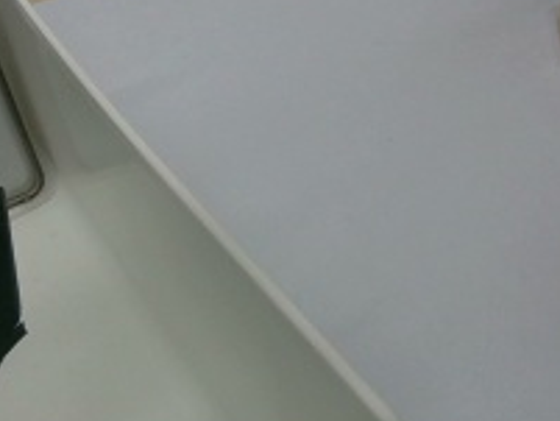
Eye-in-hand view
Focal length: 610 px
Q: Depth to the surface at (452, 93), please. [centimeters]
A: Its depth is about 34.0 cm.
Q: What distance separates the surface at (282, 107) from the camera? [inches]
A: It's roughly 12.8 in from the lens.
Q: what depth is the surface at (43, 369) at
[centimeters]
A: The depth is 21.6 cm.
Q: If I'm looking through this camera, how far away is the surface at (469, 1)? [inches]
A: 16.1 in or so.
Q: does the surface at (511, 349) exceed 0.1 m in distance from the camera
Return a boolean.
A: true
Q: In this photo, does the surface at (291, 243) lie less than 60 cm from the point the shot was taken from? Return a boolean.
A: true
